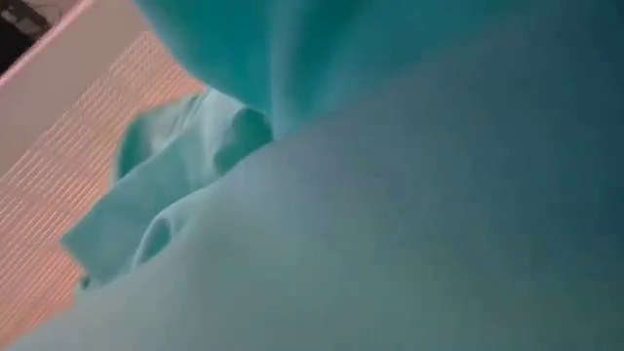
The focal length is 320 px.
Q1. Under 8 centimetres from the camera, point <26, 129>? Return a boolean.
A1. False

Q2. Point <38, 131> is how far from the camera (cm)?
A2. 19.2 centimetres.

Q3. Determine whether point <28, 137> is positioned at a distance of less than 8 centimetres from the camera. Return a boolean.
A3. False

Q4. How far back from the lens is point <17, 74> (cm)?
A4. 17.8 centimetres.

Q5. Point <25, 120> is less than 9 centimetres from camera, true? Return a boolean.
A5. False

